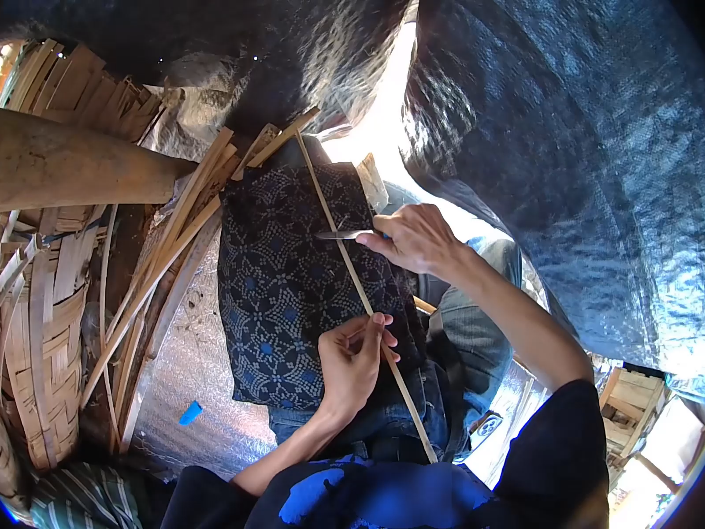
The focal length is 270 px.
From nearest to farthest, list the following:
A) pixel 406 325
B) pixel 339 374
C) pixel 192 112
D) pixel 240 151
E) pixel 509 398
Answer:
pixel 339 374, pixel 406 325, pixel 240 151, pixel 192 112, pixel 509 398

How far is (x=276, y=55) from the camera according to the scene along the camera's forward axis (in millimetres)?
217

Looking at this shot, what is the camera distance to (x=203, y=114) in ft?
1.297

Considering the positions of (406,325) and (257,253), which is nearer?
(257,253)

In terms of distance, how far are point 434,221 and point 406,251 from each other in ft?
0.177

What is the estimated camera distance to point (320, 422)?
0.248 metres

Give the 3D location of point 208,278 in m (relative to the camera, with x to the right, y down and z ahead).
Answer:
(-0.250, 0.027, 0.425)

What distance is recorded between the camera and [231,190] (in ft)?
1.047

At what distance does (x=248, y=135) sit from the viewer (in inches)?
14.55

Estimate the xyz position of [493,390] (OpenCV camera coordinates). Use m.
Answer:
(0.235, 0.210, 0.369)

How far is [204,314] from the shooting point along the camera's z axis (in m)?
0.433

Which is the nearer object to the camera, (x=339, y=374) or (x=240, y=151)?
(x=339, y=374)

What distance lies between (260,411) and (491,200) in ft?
1.765

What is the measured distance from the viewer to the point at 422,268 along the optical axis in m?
0.339

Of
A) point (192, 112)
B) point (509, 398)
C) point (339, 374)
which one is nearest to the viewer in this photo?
point (339, 374)

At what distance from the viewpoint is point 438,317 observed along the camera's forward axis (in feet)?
1.456

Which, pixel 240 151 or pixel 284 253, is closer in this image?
pixel 284 253

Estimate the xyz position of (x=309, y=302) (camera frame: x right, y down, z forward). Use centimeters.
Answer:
(-5.0, 4.3, 30.7)

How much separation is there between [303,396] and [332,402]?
0.070m

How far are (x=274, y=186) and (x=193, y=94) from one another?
34.4 cm

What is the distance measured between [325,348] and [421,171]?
1.097 feet

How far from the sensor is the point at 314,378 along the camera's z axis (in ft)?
1.012

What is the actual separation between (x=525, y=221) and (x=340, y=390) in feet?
1.027
